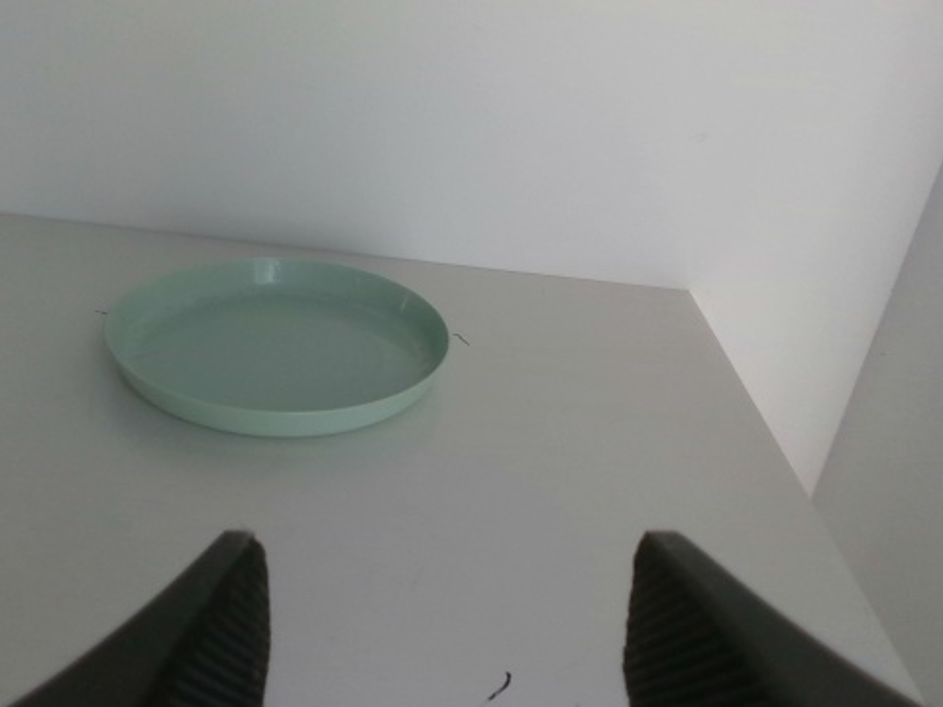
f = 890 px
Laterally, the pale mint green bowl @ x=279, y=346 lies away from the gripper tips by 0.081 metres to the left.
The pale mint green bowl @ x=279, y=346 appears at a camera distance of 0.500 metres.
